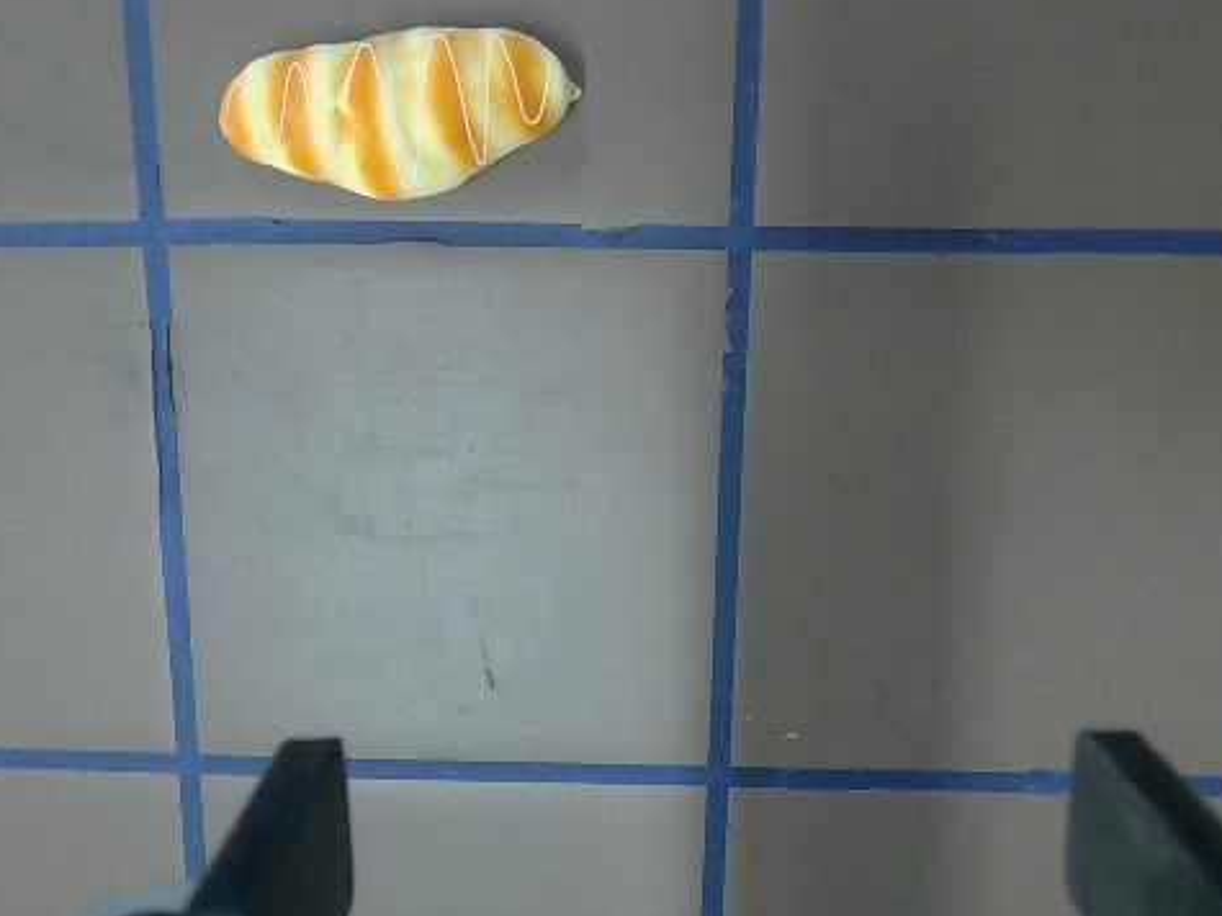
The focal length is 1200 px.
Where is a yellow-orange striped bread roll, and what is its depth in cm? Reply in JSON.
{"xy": [400, 114], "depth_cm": 44.4}
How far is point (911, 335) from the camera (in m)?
0.495
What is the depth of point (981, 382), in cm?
49.8
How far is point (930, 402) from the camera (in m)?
0.501
